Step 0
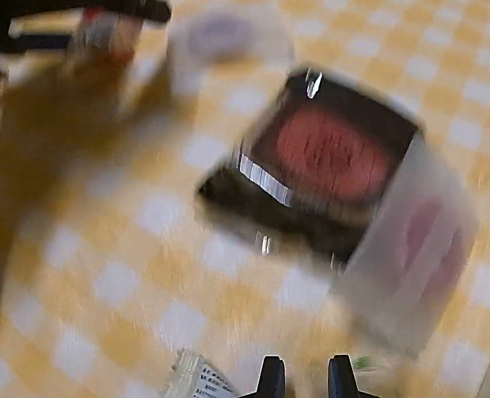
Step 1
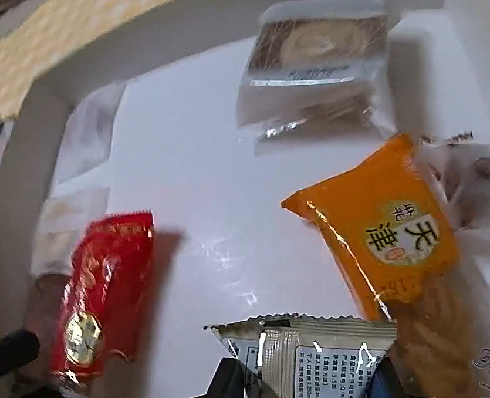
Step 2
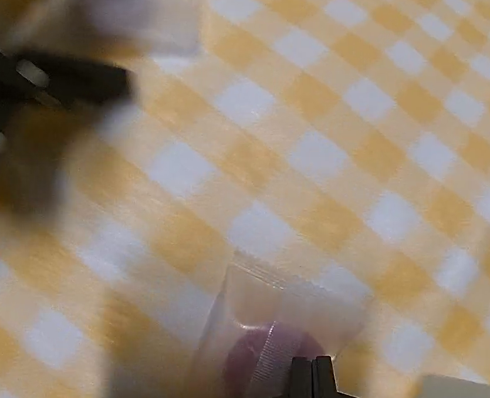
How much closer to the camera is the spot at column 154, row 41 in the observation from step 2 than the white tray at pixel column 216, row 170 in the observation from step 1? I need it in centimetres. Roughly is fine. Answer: 6 centimeters
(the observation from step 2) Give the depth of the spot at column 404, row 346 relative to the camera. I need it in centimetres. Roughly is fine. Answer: 11 centimeters
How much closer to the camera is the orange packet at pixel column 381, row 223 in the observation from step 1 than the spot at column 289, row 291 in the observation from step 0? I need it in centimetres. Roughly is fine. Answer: 2 centimeters
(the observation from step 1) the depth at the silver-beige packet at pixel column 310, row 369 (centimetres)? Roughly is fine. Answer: 9 centimeters
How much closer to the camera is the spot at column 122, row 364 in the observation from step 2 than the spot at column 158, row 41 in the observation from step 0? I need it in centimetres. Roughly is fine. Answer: 13 centimeters
